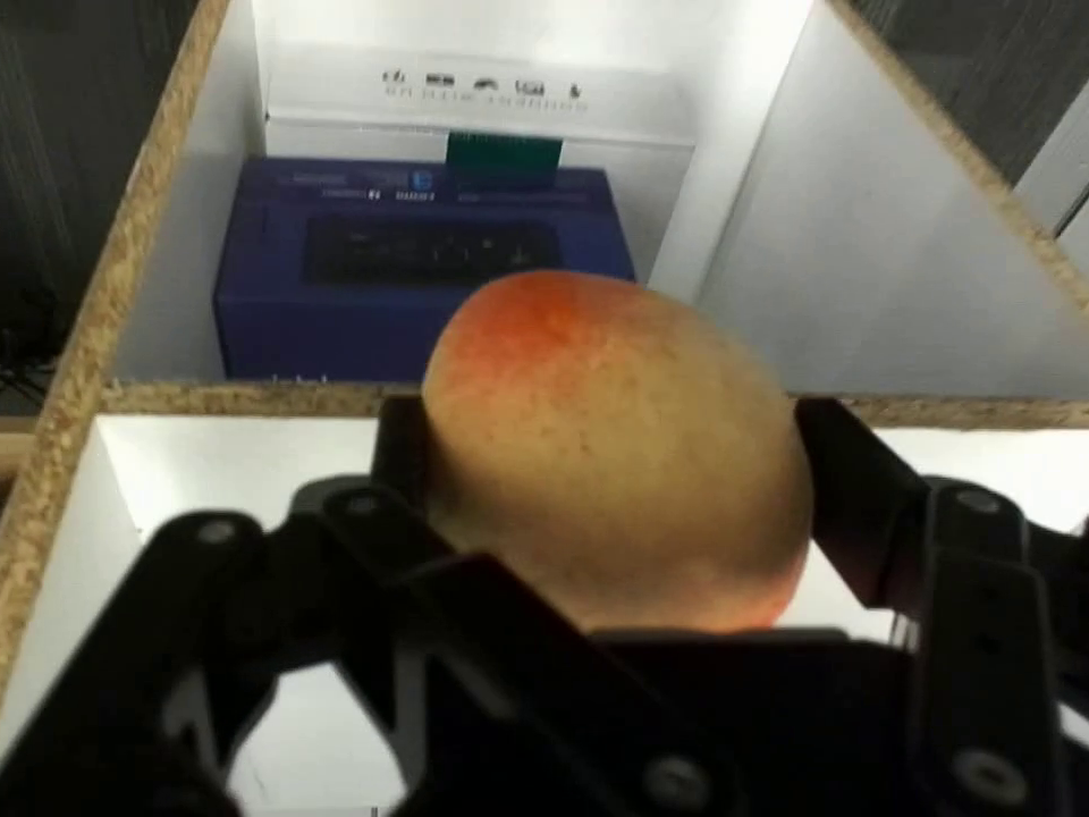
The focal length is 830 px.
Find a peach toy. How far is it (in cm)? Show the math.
Position in the image: (610, 397)
Edges: (434, 449), (802, 452)
Span in the image = sqrt((802 - 434)**2 + (452 - 449)**2) = 368 px
Physical span ~ 6.4 cm
Distance from the camera = focal length * physical span / span in the image = 830 * 6.4 / 368 = 14.4 cm
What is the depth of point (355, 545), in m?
0.108
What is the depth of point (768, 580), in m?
0.136
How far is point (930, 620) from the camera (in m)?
0.089
